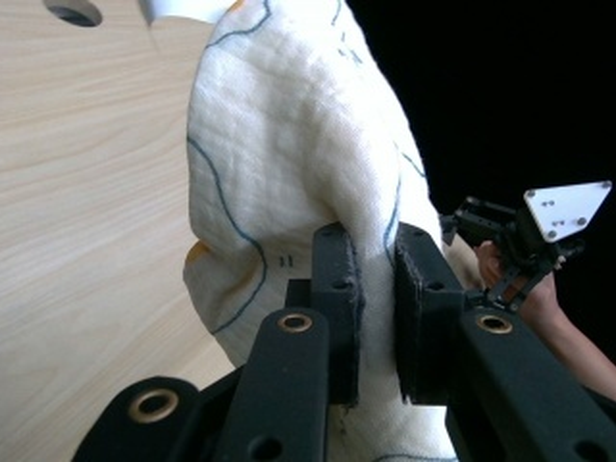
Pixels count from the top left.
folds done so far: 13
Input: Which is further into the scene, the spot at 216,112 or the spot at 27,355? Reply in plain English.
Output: In terms of distance to the camera, between the spot at 216,112 and the spot at 27,355 the larger belongs to the spot at 27,355.
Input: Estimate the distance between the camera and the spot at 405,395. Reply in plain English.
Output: The spot at 405,395 is at a depth of 87 millimetres.
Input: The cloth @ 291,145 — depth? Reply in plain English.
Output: The z-distance from the camera to the cloth @ 291,145 is 112 millimetres.
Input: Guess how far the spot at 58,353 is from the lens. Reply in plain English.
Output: Judging by eye, the spot at 58,353 is 254 millimetres from the camera.
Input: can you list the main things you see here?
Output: cloth, gripper, wooden surface, a hand, another device
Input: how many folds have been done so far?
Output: 13 folds
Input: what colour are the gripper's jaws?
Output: they're black.
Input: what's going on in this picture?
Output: a black gripper is pinching a piece of fabric beside a wooden surface, with someone's hand and another device off to the right.
